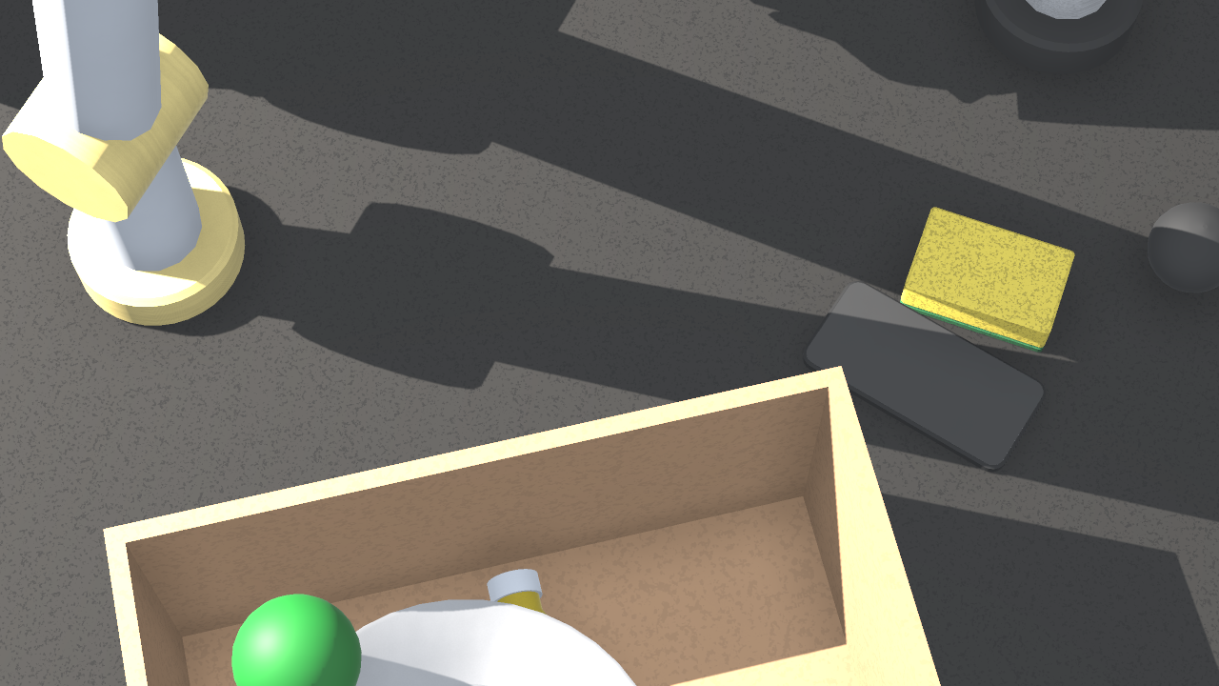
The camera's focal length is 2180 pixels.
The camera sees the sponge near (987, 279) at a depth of one hundred thirty-five centimetres.
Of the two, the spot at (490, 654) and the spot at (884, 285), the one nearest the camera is the spot at (490, 654).
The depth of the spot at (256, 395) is one hundred thirty-five centimetres.
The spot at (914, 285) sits one hundred thirty-five centimetres from the camera.
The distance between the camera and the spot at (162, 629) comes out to one hundred twenty centimetres.
